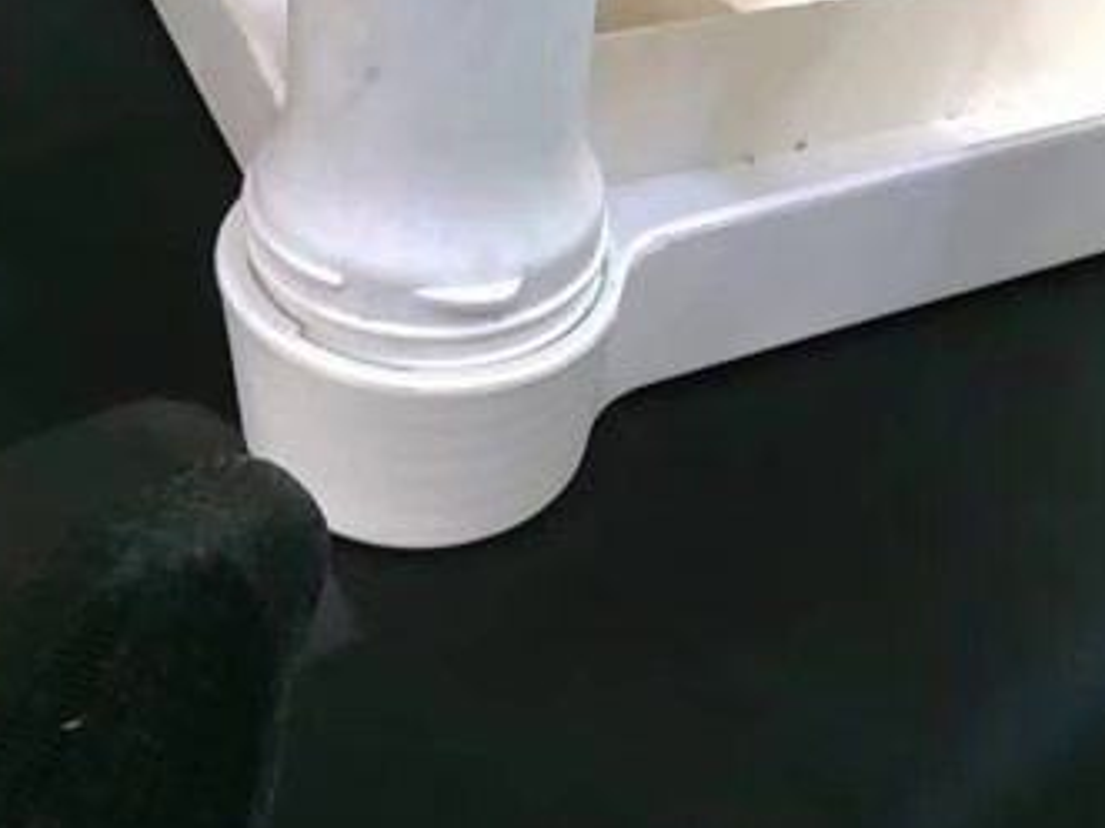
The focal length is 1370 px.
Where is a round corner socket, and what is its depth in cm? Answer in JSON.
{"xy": [422, 459], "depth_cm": 18.4}
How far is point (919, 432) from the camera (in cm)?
23.2
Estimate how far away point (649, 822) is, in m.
0.174
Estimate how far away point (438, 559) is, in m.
0.197
